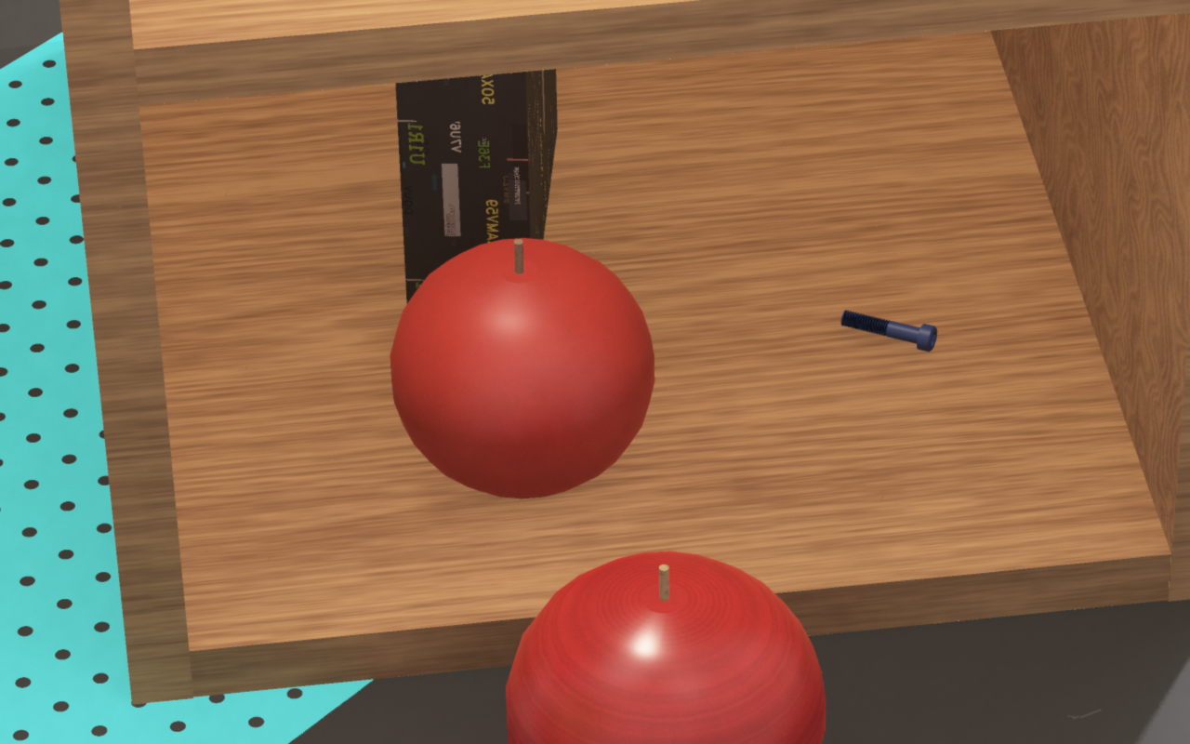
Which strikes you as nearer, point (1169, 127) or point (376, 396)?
point (1169, 127)

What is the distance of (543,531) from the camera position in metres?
1.33

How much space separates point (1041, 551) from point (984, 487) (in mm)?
31

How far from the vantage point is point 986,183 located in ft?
4.77

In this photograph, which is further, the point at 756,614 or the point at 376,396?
the point at 376,396

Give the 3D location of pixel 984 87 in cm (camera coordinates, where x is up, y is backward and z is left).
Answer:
(8.9, -149.2, -12.1)

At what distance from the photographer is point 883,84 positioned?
1495mm

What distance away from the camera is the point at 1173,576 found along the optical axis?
1322 mm

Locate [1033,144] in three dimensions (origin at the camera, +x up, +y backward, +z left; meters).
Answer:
(0.069, -1.462, -0.134)

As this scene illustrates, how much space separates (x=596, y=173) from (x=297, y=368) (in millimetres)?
128

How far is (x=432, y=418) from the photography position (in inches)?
51.48

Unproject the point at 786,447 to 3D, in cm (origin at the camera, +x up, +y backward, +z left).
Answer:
(-2.1, -135.6, -5.4)

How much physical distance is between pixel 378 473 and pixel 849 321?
0.15 metres

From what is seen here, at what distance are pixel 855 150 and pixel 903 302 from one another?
0.254ft

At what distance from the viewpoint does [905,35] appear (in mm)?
1197

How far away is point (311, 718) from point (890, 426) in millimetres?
191

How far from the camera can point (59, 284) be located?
144.9 cm

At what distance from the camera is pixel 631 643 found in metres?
1.21

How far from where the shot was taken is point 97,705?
1.30 m

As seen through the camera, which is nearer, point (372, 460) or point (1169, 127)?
point (1169, 127)

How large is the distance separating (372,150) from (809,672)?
0.31 meters
